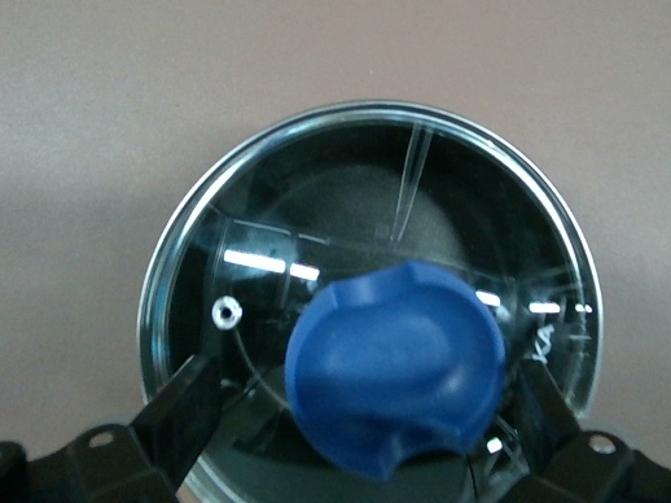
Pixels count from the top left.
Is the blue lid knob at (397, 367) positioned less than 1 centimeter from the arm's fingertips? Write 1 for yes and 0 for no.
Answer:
0
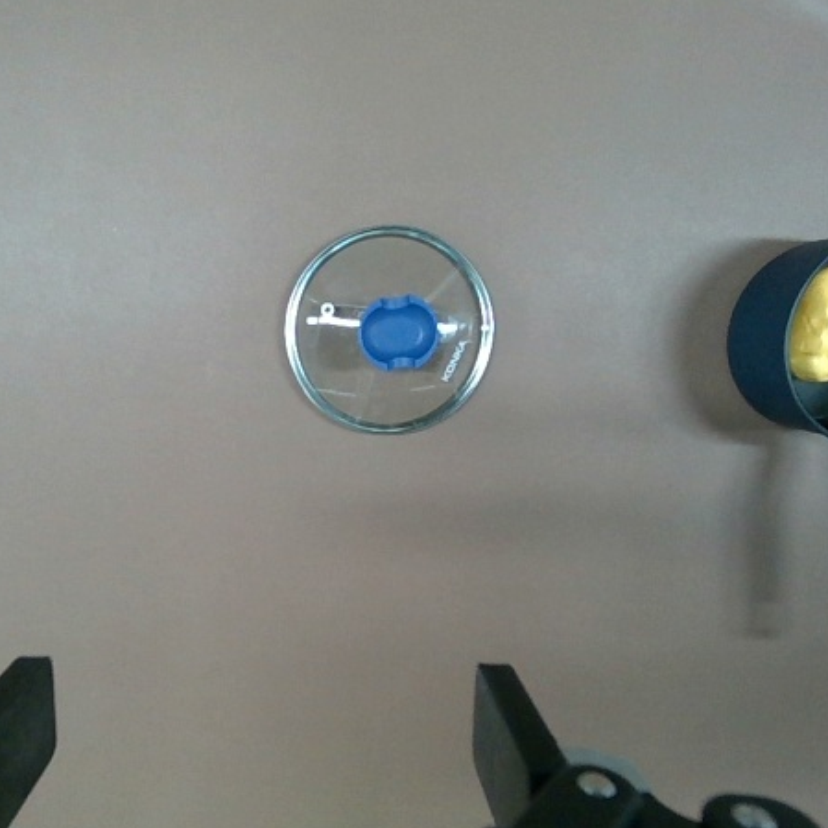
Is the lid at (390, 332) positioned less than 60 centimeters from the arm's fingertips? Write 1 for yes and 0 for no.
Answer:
1
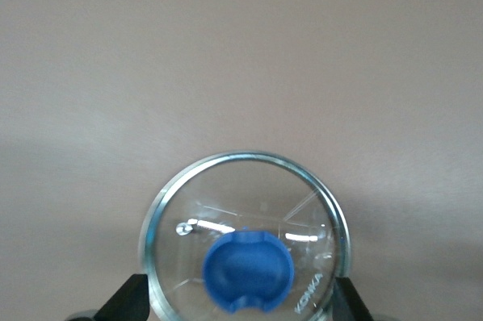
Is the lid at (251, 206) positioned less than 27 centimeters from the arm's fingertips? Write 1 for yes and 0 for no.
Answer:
1
